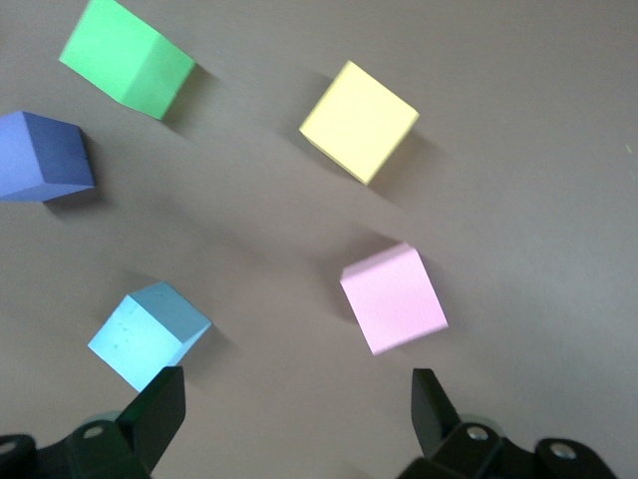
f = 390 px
camera range to the light blue block at column 150, row 334	31.1 cm
point-to-point distance the light blue block at column 150, row 334–the pink block at column 394, row 297	19.7 cm
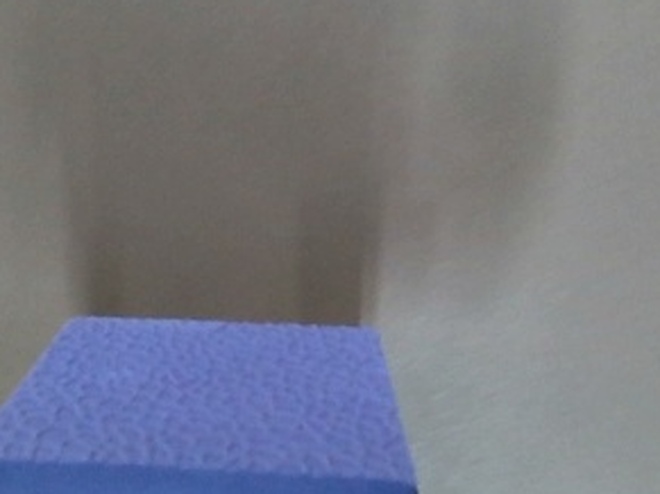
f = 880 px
camera range to the surface at column 144, row 316	20.3 cm
point-to-point distance the surface at column 216, row 431–the surface at column 348, row 16	9.9 cm
